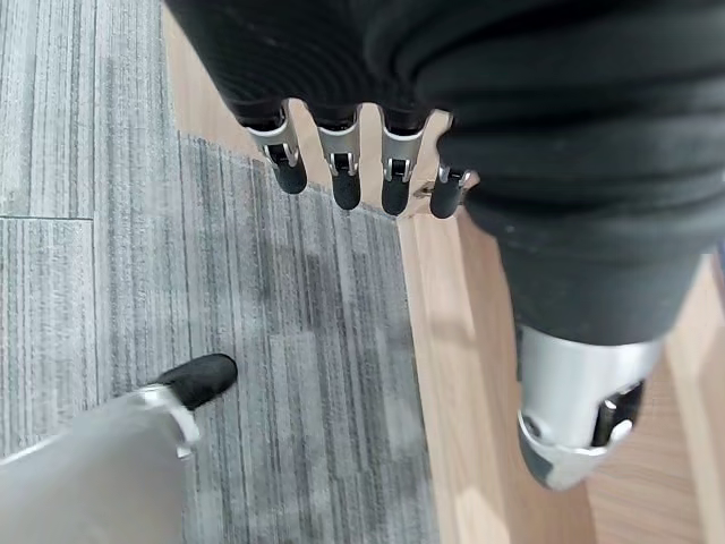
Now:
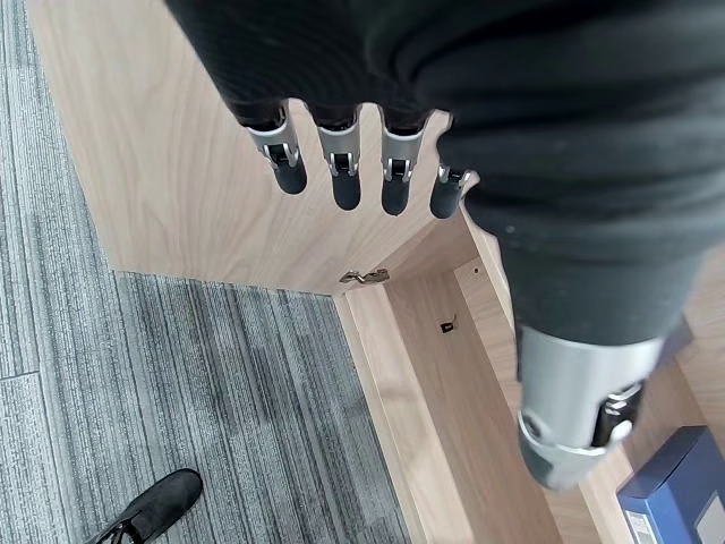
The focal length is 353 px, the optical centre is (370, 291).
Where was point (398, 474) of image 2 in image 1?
[434, 418]
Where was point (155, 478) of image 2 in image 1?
[192, 355]
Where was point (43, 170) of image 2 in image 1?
[124, 14]
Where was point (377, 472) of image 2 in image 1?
[412, 410]
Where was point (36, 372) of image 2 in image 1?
[90, 220]
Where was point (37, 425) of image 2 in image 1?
[84, 273]
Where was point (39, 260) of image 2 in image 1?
[107, 106]
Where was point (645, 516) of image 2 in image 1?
out of view
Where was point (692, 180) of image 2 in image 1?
on the gripper
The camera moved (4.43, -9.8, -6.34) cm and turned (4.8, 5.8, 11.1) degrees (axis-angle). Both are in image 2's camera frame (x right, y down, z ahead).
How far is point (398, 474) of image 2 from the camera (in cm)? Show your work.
Match in image 1: (434, 418)
Lens distortion: small
With the camera's turn undone = (434, 418) rotated by (-4.8, -5.8, -11.1) degrees = (426, 438)
Shift in y = 438 − 474 = -36 px
Pixels from centre = 438 − 291 = 147 px
Depth = (focal length × move down − pixels from centre × move ahead) / shift = (353 × (-9.8) − 147 × (-6.34)) / (-36) = (-3459.4 − (-931.98)) / (-36) = -2527.42 / (-36) = 70.2 cm
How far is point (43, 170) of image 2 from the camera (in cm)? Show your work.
Match in image 1: (124, 14)
Lens distortion: small
With the camera's turn undone = (124, 14) rotated by (-4.8, -5.8, -11.1) degrees = (34, 94)
Shift in y = 94 − 170 = -76 px
Pixels from centre = 94 − 291 = -197 px
Depth = (focal length × move down − pixels from centre × move ahead) / shift = (353 × (-9.8) − (-197) × (-6.34)) / (-76) = (-3459.4 − 1248.98) / (-76) = -4708.38 / (-76) = 62.0 cm
